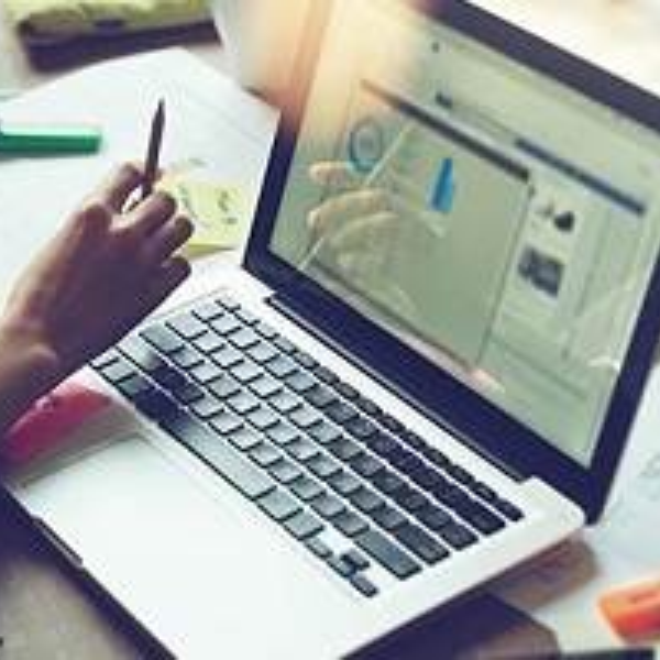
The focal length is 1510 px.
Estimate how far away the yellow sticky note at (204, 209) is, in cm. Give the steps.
Opposite edges: (157, 189), (250, 189)
True size ≈ 6.4 cm
Size in pixels = 250 - 157 = 93 px
Distance from the camera = focal length · true size / size in pixels = 1510 · 6.4 / 93 = 103.9 cm
